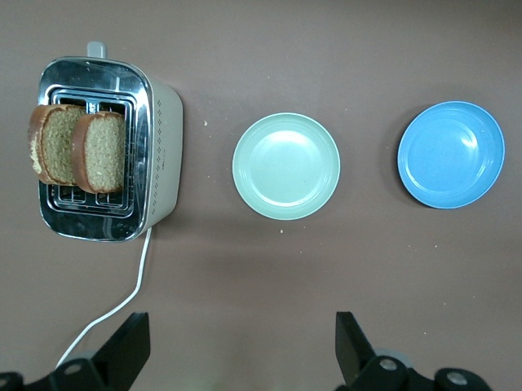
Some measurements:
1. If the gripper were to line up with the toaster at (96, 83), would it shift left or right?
Left.
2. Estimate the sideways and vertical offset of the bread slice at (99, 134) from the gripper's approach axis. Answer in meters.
Left 0.200 m, then up 0.123 m.
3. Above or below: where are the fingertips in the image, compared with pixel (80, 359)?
Above.
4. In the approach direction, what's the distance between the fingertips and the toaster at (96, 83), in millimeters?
264 mm.
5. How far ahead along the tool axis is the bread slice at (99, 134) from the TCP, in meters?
0.246 m.
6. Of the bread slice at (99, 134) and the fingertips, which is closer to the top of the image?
The bread slice at (99, 134).
